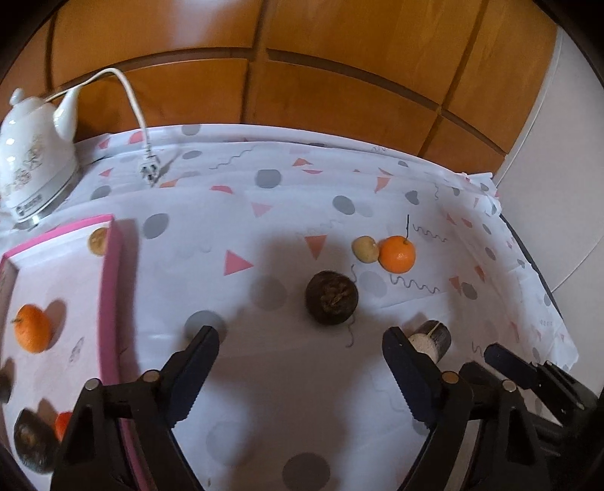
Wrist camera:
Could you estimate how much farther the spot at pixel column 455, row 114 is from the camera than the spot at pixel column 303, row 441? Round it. 24 centimetres
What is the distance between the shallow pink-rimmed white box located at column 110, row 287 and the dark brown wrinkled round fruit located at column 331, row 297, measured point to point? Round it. 17 centimetres
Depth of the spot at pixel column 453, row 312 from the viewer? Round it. 22 centimetres
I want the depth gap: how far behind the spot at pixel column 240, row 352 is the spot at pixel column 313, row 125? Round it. 21 centimetres
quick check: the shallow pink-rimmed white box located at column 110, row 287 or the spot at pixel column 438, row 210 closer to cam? the shallow pink-rimmed white box located at column 110, row 287
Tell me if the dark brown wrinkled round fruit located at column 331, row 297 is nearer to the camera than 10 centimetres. no
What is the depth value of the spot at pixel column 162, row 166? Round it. 26 centimetres
